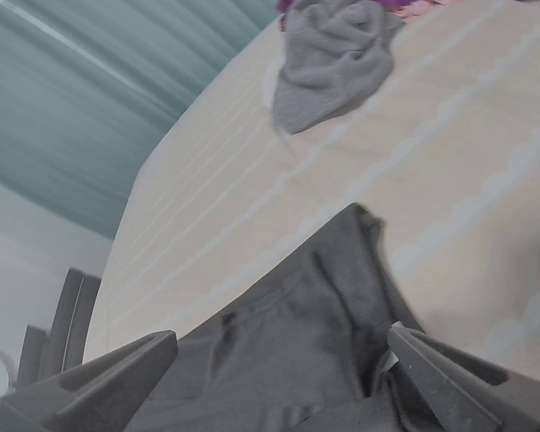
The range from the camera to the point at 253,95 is 491 millimeters.
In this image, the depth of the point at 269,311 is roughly 183 millimeters.
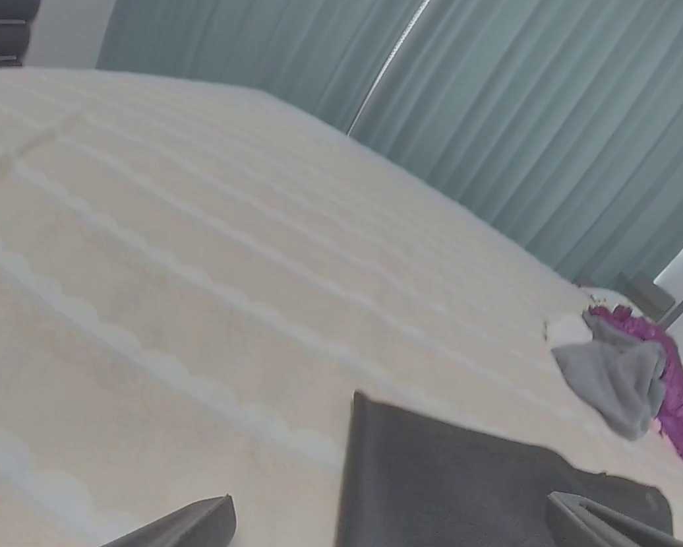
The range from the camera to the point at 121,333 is 162 millimeters.
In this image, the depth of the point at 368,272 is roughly 353 millimeters.
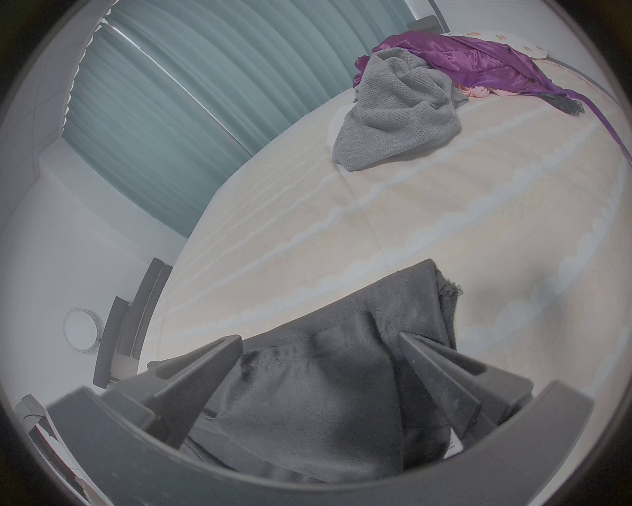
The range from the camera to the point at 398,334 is 82 millimeters.
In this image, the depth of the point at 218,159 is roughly 1314 millimeters.
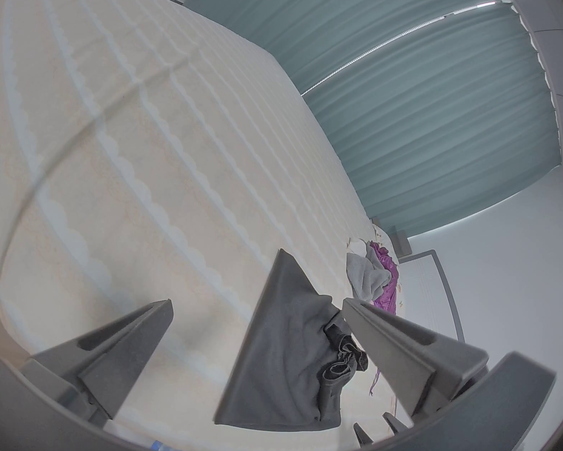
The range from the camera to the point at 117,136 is 131 millimeters.
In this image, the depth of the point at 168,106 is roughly 195 millimeters.
